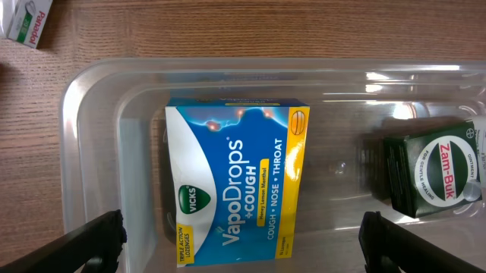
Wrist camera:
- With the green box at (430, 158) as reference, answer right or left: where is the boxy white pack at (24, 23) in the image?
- left
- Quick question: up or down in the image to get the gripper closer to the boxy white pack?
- up
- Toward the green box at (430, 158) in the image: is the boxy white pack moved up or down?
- down
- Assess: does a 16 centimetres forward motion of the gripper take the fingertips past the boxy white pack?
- yep
